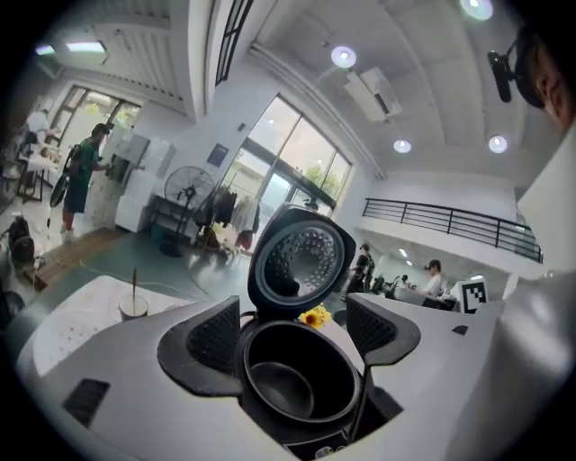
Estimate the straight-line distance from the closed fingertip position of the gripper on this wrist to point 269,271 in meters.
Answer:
0.186

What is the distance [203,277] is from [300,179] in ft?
10.863

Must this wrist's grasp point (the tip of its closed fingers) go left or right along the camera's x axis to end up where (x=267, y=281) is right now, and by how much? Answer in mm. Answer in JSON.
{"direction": "left", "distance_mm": 64}

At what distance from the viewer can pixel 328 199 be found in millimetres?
4496

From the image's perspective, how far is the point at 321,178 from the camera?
421.6 centimetres

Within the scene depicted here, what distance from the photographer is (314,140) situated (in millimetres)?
3786

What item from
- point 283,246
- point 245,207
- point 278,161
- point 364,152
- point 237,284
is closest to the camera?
point 283,246

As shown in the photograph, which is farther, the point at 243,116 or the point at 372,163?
the point at 372,163

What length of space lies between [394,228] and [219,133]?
5521mm

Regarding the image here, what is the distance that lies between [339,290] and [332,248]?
14.517ft

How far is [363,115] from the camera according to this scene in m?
3.474

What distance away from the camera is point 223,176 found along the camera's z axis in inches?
100.89

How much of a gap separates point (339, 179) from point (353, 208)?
118.4 cm

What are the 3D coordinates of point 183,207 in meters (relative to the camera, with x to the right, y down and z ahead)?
(-1.978, -0.381, 2.057)

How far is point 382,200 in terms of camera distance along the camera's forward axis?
4590mm

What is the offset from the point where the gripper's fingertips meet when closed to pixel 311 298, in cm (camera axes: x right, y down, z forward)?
(4.3, 13.8, 23.8)

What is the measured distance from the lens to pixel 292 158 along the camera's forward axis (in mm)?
3544

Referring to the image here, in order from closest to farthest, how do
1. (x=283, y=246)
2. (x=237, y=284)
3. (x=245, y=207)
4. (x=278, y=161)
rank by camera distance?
(x=283, y=246), (x=237, y=284), (x=245, y=207), (x=278, y=161)

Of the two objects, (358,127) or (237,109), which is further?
(358,127)

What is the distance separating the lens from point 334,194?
4663 millimetres

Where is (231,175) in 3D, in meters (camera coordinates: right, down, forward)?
(-1.393, -1.220, 2.836)

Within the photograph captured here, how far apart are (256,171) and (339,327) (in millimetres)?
3376

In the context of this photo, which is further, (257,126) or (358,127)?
(358,127)

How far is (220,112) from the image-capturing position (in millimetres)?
2166

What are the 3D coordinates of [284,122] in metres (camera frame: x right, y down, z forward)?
(-0.223, -2.890, 3.175)

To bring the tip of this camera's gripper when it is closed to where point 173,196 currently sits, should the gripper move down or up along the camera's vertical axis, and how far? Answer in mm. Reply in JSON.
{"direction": "up", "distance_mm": 670}

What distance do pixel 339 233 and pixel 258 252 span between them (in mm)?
191
